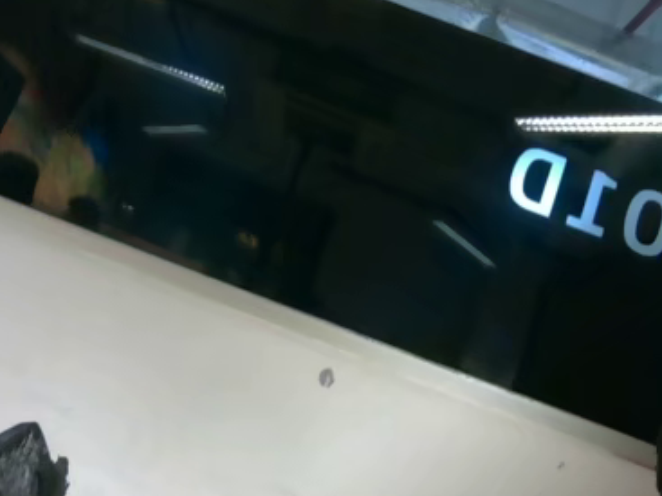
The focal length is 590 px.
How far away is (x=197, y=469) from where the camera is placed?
63.0 cm

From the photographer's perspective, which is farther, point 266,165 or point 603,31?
point 603,31

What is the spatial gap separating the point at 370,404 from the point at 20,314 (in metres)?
0.403

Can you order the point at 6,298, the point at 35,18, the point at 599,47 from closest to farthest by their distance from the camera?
the point at 6,298 < the point at 35,18 < the point at 599,47

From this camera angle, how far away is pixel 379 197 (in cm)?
70.1

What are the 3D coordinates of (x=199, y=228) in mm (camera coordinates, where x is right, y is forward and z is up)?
(-153, 681, 23)

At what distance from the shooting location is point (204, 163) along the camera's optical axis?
696 millimetres

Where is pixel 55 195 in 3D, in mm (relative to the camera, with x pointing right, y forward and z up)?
(-321, 680, 61)

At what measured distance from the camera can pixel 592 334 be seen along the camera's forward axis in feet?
2.249

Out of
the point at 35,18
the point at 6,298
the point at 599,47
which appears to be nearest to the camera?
the point at 6,298

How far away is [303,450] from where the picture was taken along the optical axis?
2.102ft

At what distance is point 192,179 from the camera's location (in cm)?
69.1

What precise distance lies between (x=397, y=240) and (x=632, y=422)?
34.0cm

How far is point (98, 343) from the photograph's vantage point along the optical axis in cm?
65.0

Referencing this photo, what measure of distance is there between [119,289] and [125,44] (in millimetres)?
304

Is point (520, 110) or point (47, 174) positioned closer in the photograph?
point (47, 174)

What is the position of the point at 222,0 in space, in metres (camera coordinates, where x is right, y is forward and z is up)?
(-0.137, 0.733, 0.312)

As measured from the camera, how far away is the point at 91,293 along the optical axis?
2.165 feet

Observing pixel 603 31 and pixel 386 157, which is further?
pixel 603 31

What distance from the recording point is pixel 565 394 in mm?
669

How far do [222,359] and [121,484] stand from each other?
6.51 inches

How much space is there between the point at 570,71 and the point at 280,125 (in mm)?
380

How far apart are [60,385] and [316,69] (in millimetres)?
471
